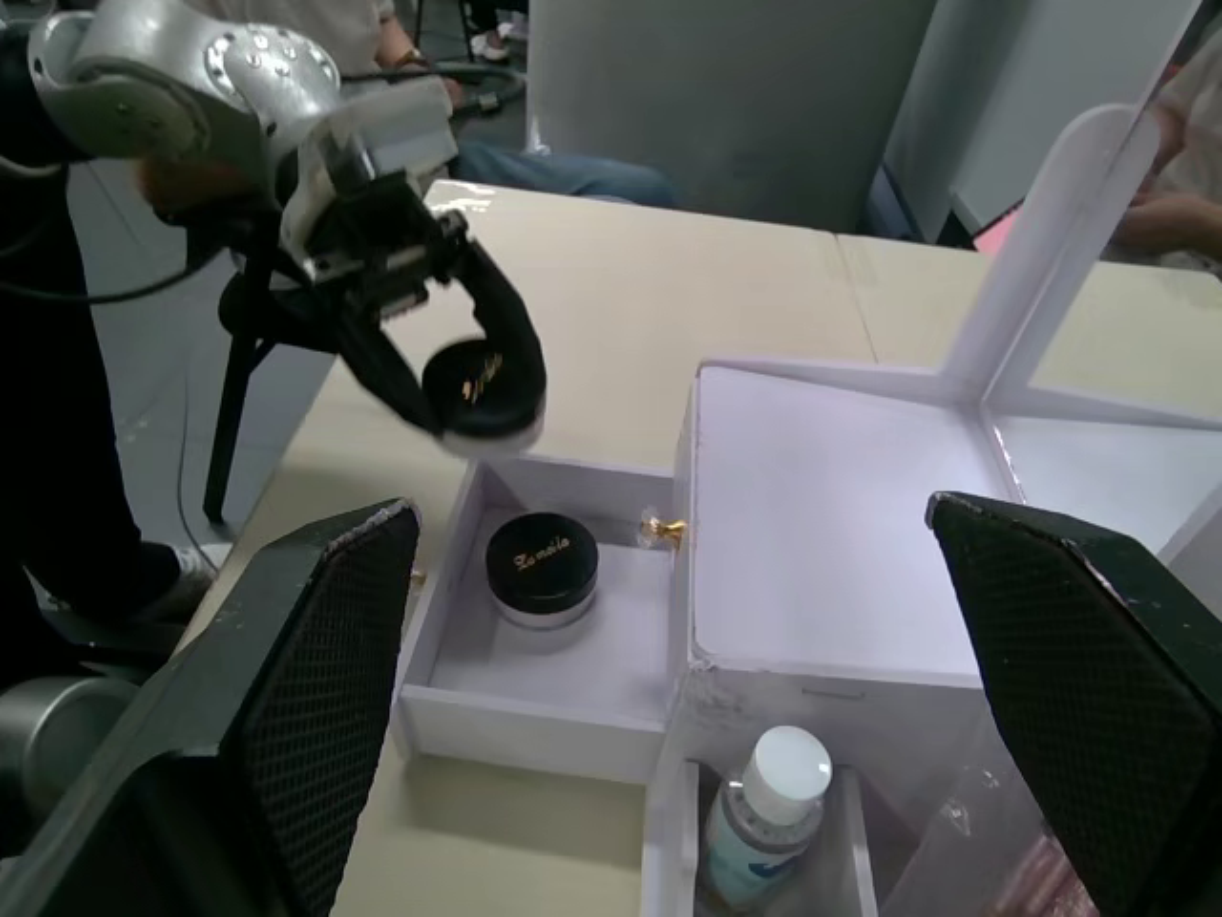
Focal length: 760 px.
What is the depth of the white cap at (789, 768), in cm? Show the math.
Physical size ≈ 2.7 cm
Opposite edges: (759, 814), (811, 736)
Size in the image = sqrt((811 - 759)^2 + (814 - 736)^2) = 94 px
Distance from the camera = focal length * physical size / size in the image = 760 * 2.7 / 94 = 21.8 cm
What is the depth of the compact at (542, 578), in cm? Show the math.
Physical size ≈ 5.6 cm
Opposite edges: (542, 512), (542, 631)
Size in the image = 631 - 512 = 119 px
Distance from the camera = focal length * physical size / size in the image = 760 * 5.6 / 119 = 35.8 cm
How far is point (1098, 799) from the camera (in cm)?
7.0
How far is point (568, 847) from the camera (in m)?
0.30
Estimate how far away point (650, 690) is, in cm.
33.8
